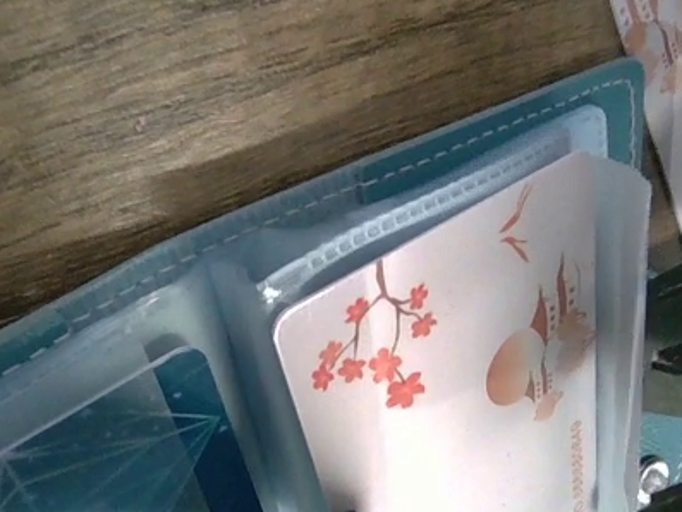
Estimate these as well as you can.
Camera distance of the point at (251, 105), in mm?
About 84mm.
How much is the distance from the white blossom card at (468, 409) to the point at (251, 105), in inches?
About 1.9in.
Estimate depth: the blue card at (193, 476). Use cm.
About 8.5cm.
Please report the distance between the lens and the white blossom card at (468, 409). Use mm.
About 92mm.
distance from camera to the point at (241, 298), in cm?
About 7.7cm.
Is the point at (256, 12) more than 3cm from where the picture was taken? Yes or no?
Yes.
